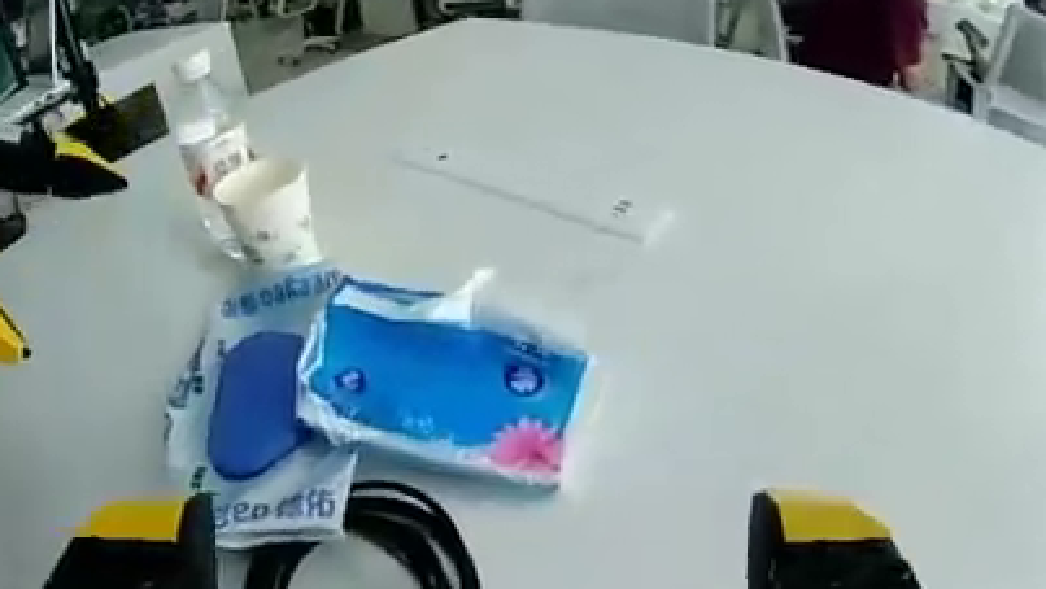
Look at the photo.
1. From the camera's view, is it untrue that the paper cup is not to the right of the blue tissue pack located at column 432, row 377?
No
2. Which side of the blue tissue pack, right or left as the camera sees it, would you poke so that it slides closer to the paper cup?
Right
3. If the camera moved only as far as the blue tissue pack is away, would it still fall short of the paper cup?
Yes
